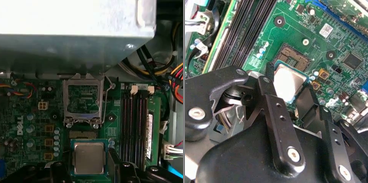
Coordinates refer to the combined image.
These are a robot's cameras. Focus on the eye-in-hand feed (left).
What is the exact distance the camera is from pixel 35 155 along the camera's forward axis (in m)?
0.198

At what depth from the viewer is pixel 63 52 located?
9.0 centimetres

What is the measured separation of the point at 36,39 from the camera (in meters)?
0.067

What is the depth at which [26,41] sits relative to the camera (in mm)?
70

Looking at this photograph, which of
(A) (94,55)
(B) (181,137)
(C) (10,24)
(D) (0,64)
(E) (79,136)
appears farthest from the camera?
(B) (181,137)

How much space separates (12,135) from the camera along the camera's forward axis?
0.641ft

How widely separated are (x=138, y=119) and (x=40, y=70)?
140mm

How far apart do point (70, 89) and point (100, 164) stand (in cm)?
9.9

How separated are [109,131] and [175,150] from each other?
8.0cm

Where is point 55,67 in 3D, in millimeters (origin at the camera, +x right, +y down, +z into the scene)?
(-37, -25, 154)

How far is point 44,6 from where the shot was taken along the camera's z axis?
59 millimetres

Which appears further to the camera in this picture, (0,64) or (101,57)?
(0,64)

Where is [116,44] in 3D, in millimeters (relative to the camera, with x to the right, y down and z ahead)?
(12, -22, 73)

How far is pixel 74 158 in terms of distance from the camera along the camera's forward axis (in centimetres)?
14.7

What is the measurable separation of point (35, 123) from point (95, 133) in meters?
0.082

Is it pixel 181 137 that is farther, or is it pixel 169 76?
pixel 181 137

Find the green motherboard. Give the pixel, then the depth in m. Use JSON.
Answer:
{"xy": [30, 114], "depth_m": 0.195}

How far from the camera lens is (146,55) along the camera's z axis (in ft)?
0.706
